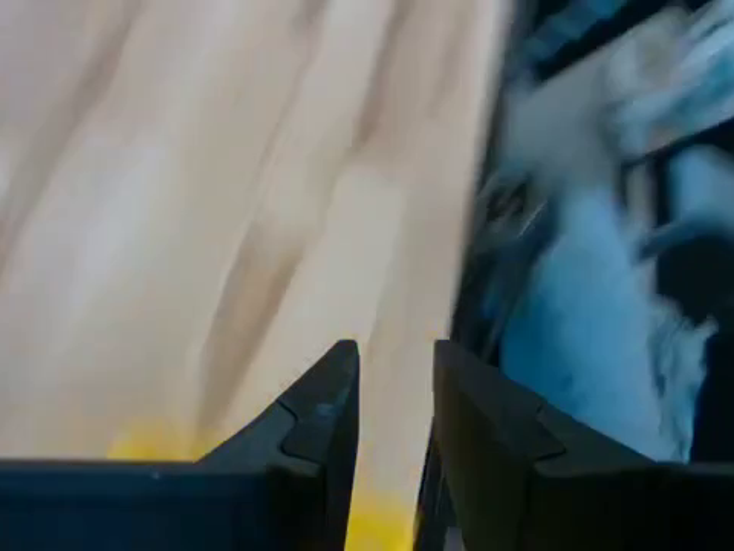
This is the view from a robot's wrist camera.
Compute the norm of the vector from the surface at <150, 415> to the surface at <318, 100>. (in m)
0.183 m

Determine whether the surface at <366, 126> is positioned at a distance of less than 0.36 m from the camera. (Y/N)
Y

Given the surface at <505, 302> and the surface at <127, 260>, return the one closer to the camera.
the surface at <127, 260>

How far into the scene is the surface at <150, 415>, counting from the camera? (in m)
0.196 m

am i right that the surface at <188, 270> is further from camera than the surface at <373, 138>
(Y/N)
N

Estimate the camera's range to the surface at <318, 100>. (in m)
0.275 m

